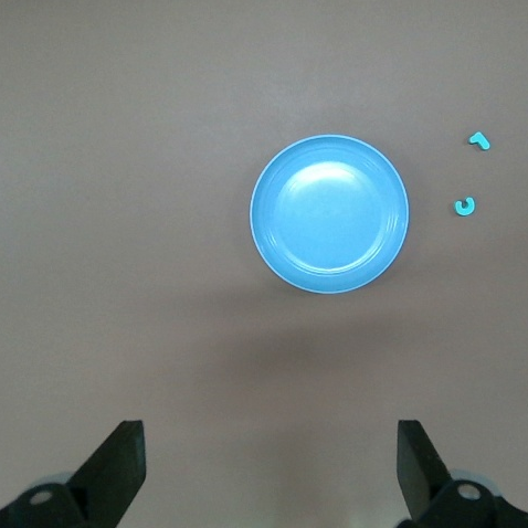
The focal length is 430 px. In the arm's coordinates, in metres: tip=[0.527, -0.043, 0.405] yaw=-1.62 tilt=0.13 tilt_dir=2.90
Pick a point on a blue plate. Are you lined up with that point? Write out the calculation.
Blue plate: at (329, 212)
Where the gripper would land: (299, 248)
Error right in the image ≈ 0.040 m
Error up in the image ≈ 0.045 m
Image right, in the arm's axes = (cos(yaw), sin(yaw)) = (cos(-1.62), sin(-1.62)) = (-0.049, -0.999)
Image up, in the arm's axes = (-sin(yaw), cos(yaw)) = (0.999, -0.049)
Move = error right × image right + error up × image up = 0.040 × (-0.049, -0.999) + 0.045 × (0.999, -0.049) = (0.043, -0.042) m
Target = tip + move = (0.527, -0.043) + (0.043, -0.042) = (0.570, -0.085) m
Length of the move = √(0.043² + (-0.042)²) = 0.060 m
Lined up (within 0.02 m)? 0.060 ≥ 0.02, so no
